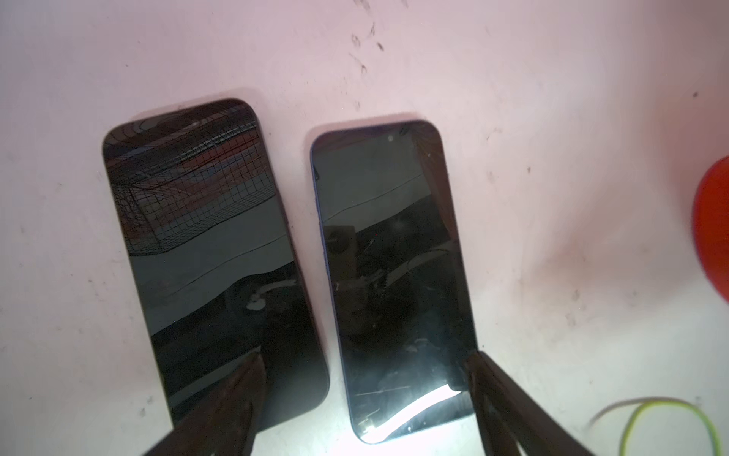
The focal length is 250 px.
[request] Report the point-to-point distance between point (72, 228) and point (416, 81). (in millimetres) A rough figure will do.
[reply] Around 192mm, point to point.
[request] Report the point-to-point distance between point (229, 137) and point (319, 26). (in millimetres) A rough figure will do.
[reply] Around 80mm, point to point.
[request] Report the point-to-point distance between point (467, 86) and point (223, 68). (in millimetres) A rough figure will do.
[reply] Around 141mm, point to point.
